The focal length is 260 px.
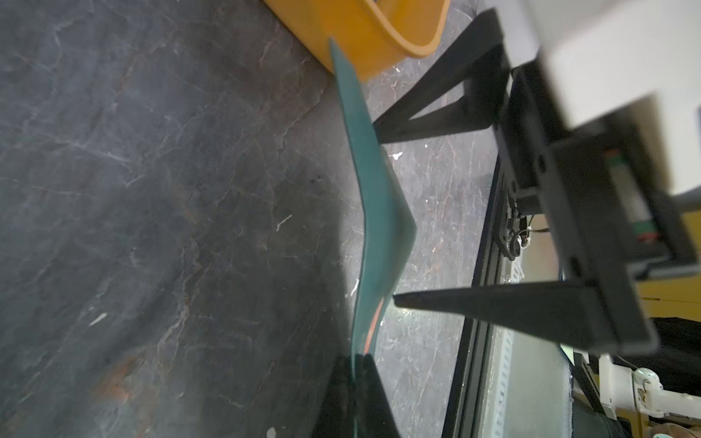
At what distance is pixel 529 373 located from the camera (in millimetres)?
426

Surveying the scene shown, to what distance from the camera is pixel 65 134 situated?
0.338 ft

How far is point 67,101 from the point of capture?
4.10 inches

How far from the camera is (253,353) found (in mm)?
142

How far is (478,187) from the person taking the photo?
360 millimetres

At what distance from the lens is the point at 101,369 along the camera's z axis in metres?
0.10

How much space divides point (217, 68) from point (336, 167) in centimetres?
9.1

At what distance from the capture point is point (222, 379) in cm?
13.1

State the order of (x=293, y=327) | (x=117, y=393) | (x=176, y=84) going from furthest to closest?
(x=293, y=327), (x=176, y=84), (x=117, y=393)

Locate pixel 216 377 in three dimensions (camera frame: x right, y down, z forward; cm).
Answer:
(-6.8, 7.5, 13.0)

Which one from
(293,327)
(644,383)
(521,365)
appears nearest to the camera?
(293,327)

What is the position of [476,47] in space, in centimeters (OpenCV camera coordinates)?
(6.2, -7.9, 12.6)

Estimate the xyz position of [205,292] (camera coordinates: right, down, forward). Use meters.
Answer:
(-0.073, 0.035, 0.130)

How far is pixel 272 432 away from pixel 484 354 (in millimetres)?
286

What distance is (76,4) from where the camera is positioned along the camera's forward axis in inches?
4.28

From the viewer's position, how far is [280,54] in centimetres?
17.1

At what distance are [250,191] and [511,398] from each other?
0.44m

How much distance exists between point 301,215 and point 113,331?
10.2 cm

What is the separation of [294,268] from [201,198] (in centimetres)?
6.4

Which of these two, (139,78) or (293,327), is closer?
(139,78)

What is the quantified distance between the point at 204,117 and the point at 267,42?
0.07 m

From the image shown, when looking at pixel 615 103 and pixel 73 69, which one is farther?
pixel 73 69

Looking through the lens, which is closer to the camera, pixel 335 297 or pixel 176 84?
pixel 176 84
